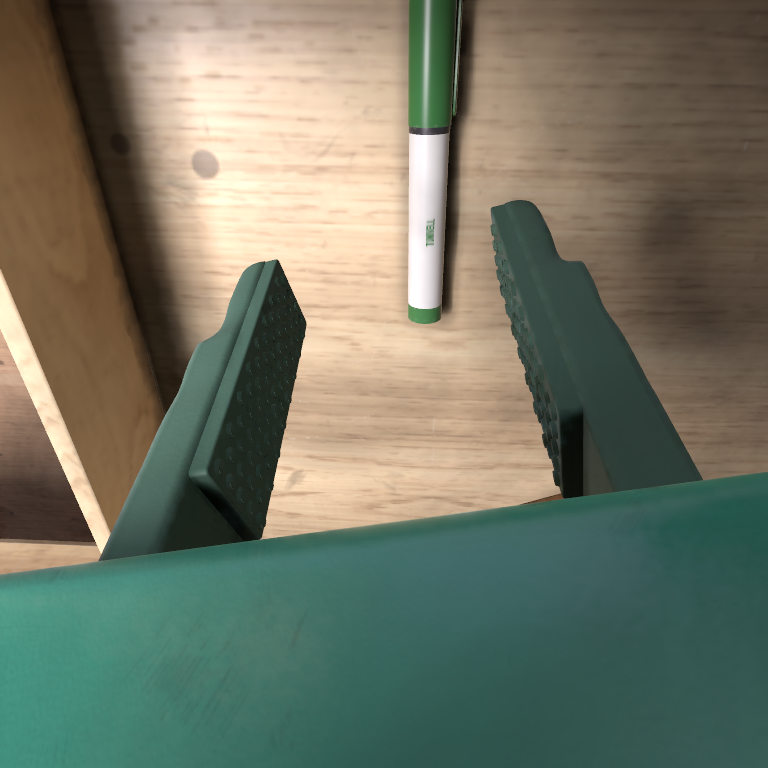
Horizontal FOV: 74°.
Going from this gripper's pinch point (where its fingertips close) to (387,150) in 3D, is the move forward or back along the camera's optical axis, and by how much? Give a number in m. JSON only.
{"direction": "forward", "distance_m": 0.085}

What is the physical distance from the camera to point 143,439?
289mm

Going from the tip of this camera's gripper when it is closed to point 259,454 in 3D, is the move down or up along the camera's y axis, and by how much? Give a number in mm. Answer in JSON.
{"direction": "down", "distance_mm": 50}

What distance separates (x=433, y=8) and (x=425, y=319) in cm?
12.5

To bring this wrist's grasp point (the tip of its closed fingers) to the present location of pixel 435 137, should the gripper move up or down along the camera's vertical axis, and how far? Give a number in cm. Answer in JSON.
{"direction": "up", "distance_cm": 6.5}

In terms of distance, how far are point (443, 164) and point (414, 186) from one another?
0.015m

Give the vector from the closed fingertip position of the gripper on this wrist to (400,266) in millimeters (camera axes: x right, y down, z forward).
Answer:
(6, -23, 114)

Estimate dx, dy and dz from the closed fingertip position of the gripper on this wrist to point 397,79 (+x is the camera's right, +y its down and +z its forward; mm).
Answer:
(4, -91, 70)

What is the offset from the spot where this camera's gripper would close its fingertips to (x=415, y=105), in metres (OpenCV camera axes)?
(0.011, -0.075, 0.061)

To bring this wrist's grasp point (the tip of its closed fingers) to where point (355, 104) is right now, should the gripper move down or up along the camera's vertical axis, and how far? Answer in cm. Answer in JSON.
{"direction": "up", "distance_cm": 8.3}

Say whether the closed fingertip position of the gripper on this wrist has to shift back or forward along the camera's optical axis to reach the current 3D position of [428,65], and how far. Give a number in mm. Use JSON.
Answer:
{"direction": "forward", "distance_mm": 52}

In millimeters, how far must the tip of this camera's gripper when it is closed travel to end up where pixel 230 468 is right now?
79

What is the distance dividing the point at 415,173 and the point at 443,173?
12mm

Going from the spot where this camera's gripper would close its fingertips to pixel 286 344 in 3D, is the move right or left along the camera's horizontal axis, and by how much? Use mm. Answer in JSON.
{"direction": "left", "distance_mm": 26}

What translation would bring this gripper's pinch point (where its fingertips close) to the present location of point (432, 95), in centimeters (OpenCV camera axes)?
(1.7, -7.7, 5.7)

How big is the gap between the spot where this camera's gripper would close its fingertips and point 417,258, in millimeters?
99

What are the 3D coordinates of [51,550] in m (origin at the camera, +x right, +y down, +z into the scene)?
(-0.263, 0.132, 0.402)

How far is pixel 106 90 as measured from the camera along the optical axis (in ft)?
0.715

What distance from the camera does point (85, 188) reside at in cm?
22.8

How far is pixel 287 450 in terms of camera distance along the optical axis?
12.84 inches
